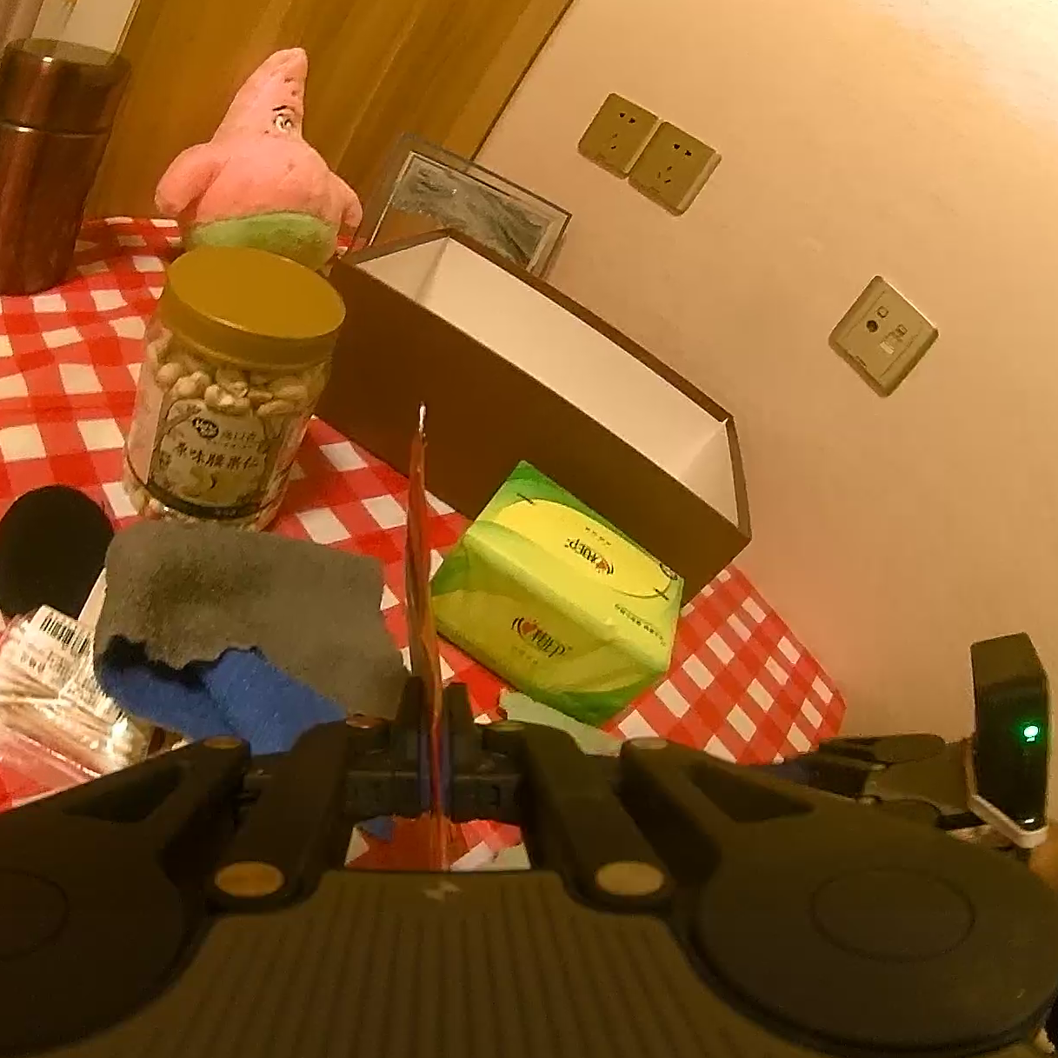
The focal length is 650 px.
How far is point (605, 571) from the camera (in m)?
0.351
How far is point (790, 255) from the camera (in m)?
0.542
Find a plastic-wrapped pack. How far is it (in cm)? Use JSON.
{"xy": [39, 709], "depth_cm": 21.2}
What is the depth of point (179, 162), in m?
0.456
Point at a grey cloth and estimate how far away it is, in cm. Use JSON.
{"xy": [194, 592], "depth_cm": 26.2}
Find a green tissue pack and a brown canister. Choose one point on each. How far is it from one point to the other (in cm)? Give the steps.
Green tissue pack: pixel (542, 588), depth ≈ 32.9 cm
Brown canister: pixel (54, 102), depth ≈ 31.4 cm
Difference across the image ≈ 45.8 cm
Depth difference = 32.9 - 31.4 = 1.5 cm
Total distance = √(difference across the image² + depth difference²) = √(45.8² + 1.5²) = 45.8 cm
